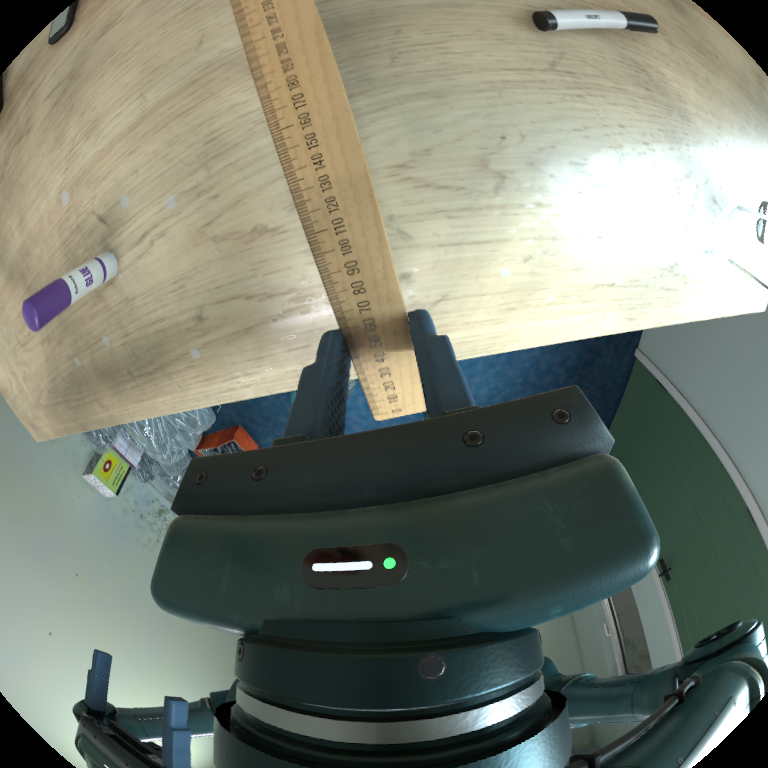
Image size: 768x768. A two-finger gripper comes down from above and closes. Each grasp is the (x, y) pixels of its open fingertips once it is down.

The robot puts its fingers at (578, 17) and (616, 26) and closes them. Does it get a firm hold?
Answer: No

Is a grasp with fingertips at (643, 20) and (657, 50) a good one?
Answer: No

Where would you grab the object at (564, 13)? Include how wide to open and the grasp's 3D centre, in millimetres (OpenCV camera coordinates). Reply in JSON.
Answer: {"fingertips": [[587, 2], [611, 41]], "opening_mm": 38, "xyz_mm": [158, -264, 46]}

